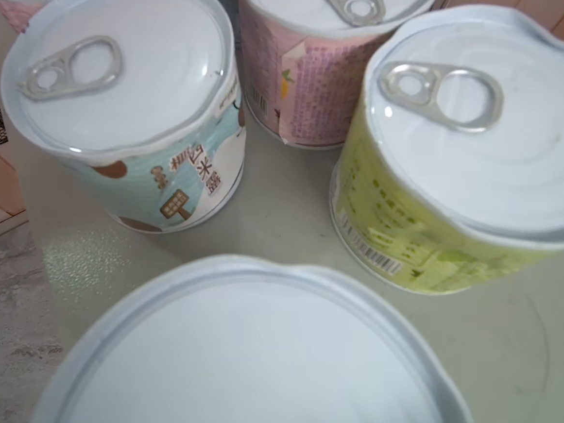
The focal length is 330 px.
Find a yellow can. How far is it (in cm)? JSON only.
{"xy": [490, 173], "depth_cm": 8.6}
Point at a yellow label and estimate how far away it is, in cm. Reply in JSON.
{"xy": [413, 248], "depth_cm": 10.4}
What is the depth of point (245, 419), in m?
0.071
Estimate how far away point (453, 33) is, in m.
0.104
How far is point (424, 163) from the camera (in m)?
0.087
